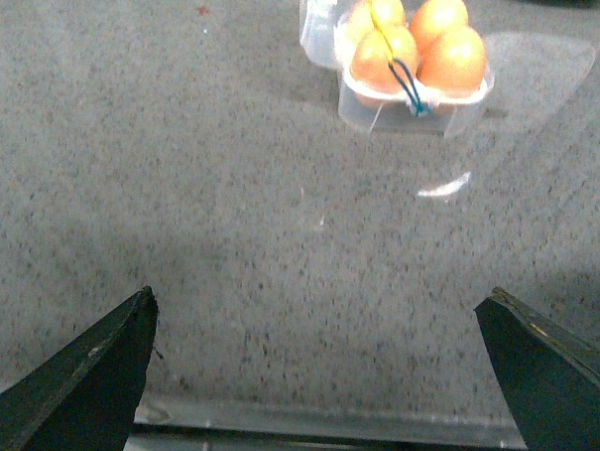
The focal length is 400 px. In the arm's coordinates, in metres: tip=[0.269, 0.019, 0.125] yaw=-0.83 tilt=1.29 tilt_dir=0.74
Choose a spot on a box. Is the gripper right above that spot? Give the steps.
Box: pixel (382, 115)
Spot straight below the gripper: (298, 413)
Error right in the image ≈ 0.058 m
Error up in the image ≈ 0.176 m
Image right, in the arm's axes = (cos(yaw), sin(yaw)) = (cos(-0.83), sin(-0.83)) = (0.675, -0.738)
Image up, in the arm's axes = (-sin(yaw), cos(yaw)) = (0.738, 0.675)
Move = error right × image right + error up × image up = 0.058 × (0.675, -0.738) + 0.176 × (0.738, 0.675) = (0.169, 0.076) m
Target = tip + move = (0.269, 0.019) + (0.169, 0.076) = (0.438, 0.095) m
Length of the move = √(0.169² + 0.076²) = 0.185 m
Lined up (within 0.02 m)? 0.185 ≥ 0.02, so no
